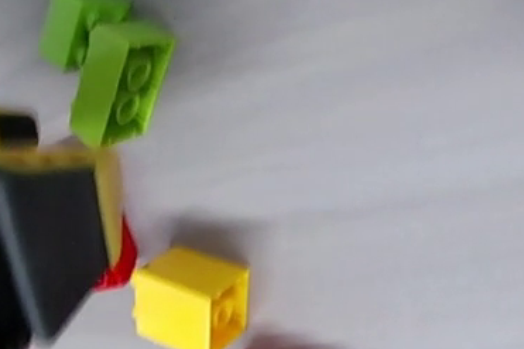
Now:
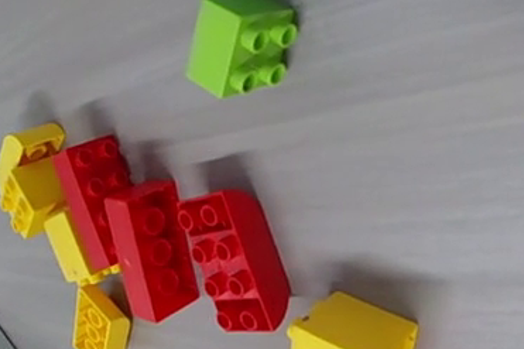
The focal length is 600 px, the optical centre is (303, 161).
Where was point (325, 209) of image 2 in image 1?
[161, 170]
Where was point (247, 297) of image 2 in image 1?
hidden
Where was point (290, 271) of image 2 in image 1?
[134, 233]
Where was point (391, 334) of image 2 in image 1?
[226, 275]
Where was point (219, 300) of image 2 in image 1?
hidden
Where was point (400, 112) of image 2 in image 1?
[217, 73]
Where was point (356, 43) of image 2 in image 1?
[180, 18]
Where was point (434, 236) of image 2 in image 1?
[253, 183]
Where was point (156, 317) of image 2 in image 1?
hidden
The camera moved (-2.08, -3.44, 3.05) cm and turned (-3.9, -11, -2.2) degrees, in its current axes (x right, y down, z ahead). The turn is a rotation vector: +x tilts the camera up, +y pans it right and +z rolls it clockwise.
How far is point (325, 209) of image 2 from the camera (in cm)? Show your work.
Same point in image 1: (161, 170)
Lens distortion: small
Corrected for the turn = (161, 170) rotated by (3.9, 11, 2.2) degrees = (279, 126)
Shift in y = 126 − 209 = -83 px
Pixels from centre = 126 − 161 = -35 px
Depth = (focal length × move down − pixels from centre × move ahead) / shift = (600 × (-3.44) − (-35) × 3.05) / (-83) = (-2064 − (-106.75)) / (-83) = -1957.25 / (-83) = 23.6 cm
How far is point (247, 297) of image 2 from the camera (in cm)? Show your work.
Same point in image 1: hidden, so can't triangulate
Depth ≈ 24.8 cm
